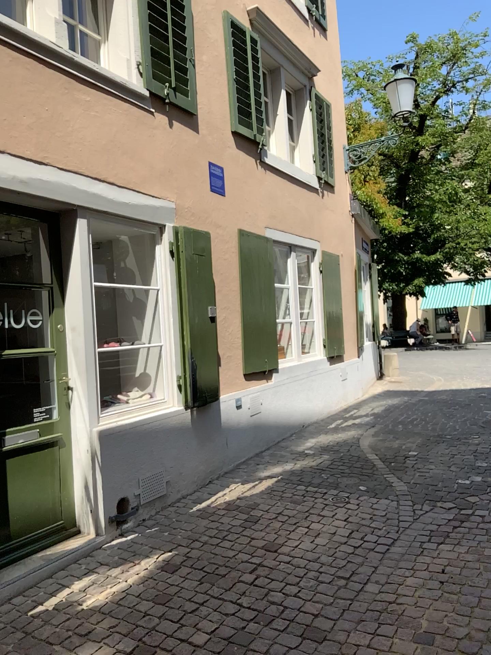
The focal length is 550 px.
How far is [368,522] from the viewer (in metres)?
3.80

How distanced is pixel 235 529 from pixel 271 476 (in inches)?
44.4

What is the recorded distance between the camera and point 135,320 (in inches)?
186

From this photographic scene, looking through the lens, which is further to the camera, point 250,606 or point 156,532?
point 156,532

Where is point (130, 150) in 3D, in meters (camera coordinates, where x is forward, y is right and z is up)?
(4.20, -0.89, 1.34)

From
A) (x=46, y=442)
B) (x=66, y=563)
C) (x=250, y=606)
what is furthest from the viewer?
(x=46, y=442)

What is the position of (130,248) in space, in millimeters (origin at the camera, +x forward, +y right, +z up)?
(4645, -983, 655)

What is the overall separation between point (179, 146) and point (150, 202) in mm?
934

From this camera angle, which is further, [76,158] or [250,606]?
[76,158]

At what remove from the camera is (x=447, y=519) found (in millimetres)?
3748

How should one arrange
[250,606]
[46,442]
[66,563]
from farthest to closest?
[46,442]
[66,563]
[250,606]

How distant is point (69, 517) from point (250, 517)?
126 centimetres

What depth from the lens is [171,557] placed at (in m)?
3.39

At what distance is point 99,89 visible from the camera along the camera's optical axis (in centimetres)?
394

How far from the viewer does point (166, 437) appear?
4.39 metres

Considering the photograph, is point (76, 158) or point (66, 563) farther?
point (76, 158)

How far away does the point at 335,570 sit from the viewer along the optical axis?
10.3 ft

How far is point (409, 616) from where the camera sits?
264 centimetres

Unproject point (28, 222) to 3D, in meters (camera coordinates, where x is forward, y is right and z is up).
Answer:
(3.92, -1.56, 0.74)

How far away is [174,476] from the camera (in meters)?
4.38

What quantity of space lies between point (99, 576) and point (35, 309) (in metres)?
1.87

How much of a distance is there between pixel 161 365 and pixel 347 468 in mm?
1922

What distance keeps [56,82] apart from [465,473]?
431 centimetres
